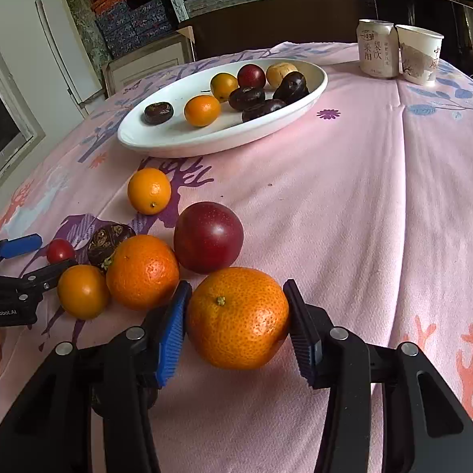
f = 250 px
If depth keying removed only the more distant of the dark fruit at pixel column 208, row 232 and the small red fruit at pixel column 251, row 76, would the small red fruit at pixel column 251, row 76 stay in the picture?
No
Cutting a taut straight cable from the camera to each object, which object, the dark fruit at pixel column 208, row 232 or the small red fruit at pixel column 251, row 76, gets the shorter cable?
The dark fruit
